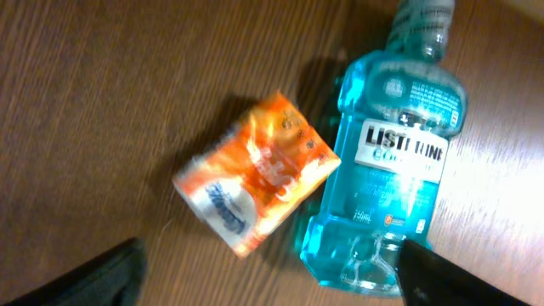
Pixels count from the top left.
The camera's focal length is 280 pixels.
<question>With 14 centimetres more along my pointing direction, would I still be short of the bottle at pixel (403,100)? Write 1 for yes and 0 for no.</question>
<answer>0</answer>
<question>Give the distance from the end effector fingertips to the packet at pixel (244,184). Report lengths in centimeters. Digits only.</question>
<answer>5.6</answer>
<question>What is the lateral distance, with direction, from the gripper tips to the bottle at pixel (403,100)? Report lengths in centimeters.</question>
<answer>right 7.1</answer>
<question>Where does the bottle at pixel (403,100) lie vertically with respect to the gripper's line of approach, according to the wrist camera? Report lengths in centimeters.</question>
<answer>up 3.5</answer>
